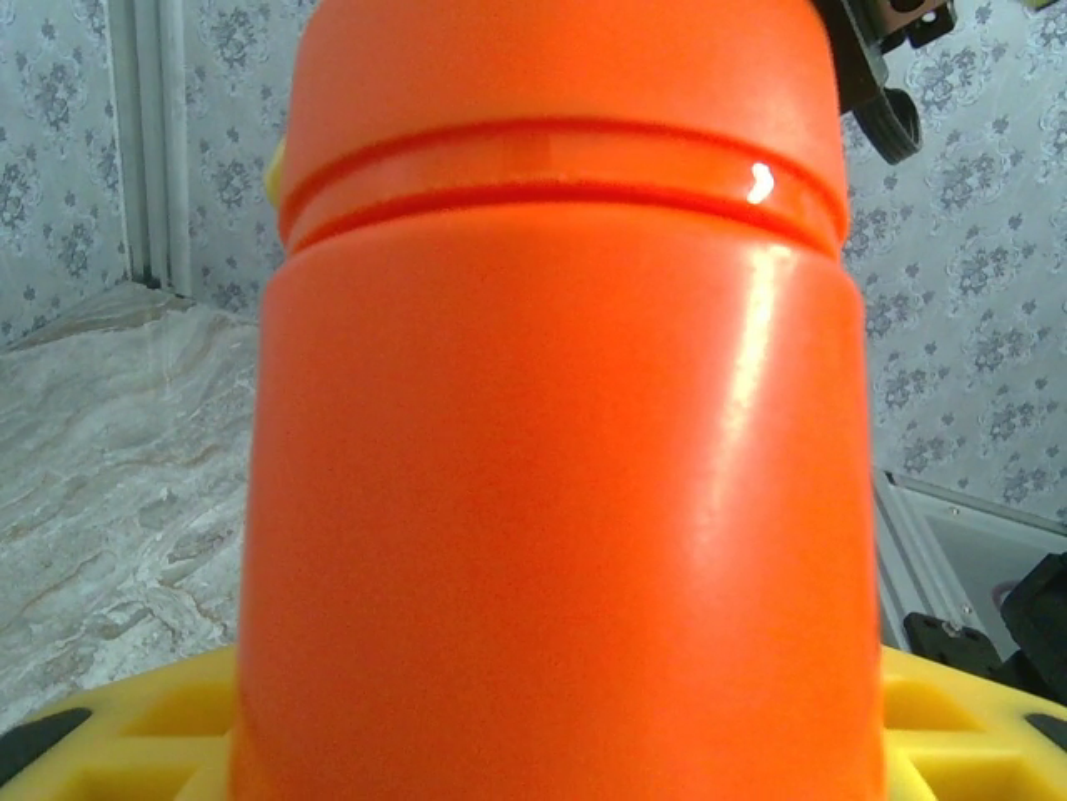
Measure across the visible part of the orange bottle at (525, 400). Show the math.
Physical span ≈ 5.4 cm
Edges: (259, 400), (864, 400)
Span in pixels = 864 - 259 = 605 px
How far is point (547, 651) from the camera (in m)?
0.045
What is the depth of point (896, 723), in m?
0.065
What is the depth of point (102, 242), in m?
0.605
